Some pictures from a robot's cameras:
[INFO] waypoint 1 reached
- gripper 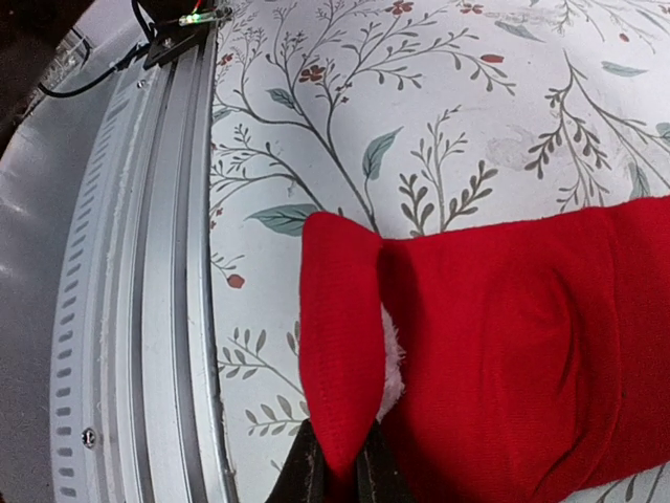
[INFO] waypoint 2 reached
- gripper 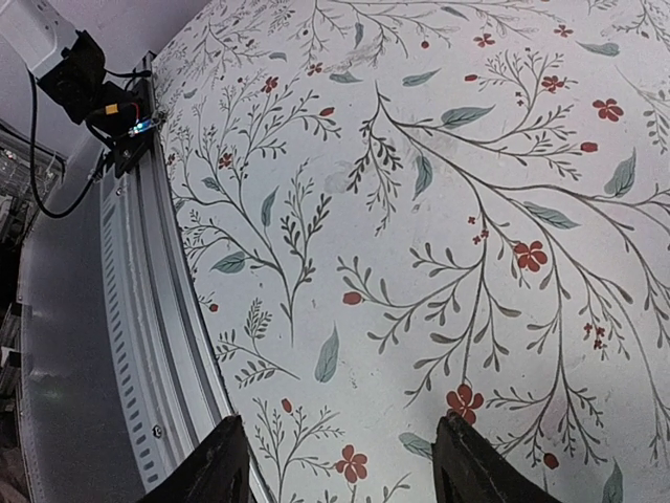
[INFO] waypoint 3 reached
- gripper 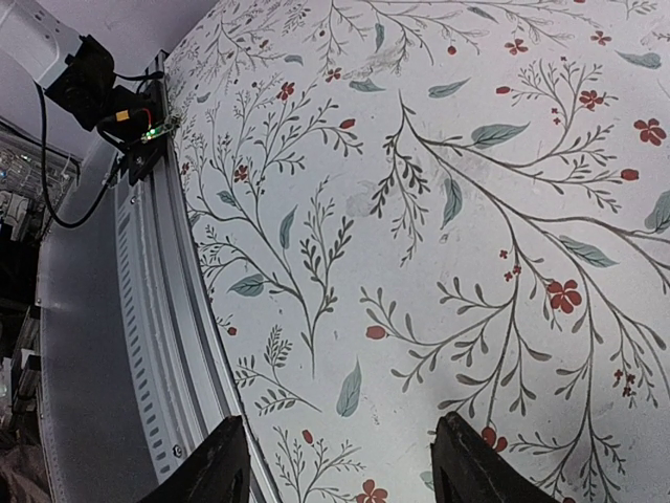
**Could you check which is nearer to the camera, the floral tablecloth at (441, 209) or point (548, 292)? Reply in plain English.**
Looking at the floral tablecloth at (441, 209) and point (548, 292), the camera sits closer to point (548, 292).

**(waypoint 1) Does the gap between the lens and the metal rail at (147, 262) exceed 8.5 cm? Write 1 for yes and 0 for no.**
1

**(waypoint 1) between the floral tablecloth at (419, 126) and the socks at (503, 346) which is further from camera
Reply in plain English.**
Of the pair the floral tablecloth at (419, 126) and the socks at (503, 346), the one farther out is the floral tablecloth.

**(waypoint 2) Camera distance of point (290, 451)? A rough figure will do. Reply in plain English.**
The image puts point (290, 451) at a depth of 17 cm.

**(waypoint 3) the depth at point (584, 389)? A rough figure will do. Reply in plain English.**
The z-distance from the camera to point (584, 389) is 11 cm.

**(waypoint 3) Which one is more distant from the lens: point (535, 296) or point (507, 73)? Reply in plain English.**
Of point (535, 296) and point (507, 73), the one sitting further away is point (507, 73).

